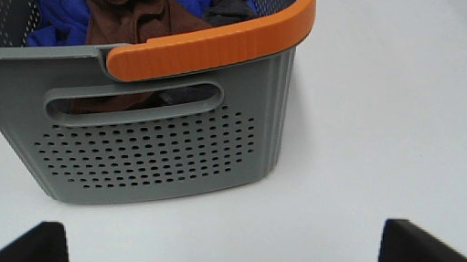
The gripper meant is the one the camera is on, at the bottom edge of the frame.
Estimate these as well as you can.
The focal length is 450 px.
To line the gripper up with the blue cloth seen at (x=65, y=13), it needs to move 157 millimeters to the left.
Going by the hand-eye camera, the hand must shift toward the blue cloth seen at (x=65, y=13) up.
The approach-axis offset between the TCP and the grey basket seen at (x=217, y=142) is 236 millimeters.
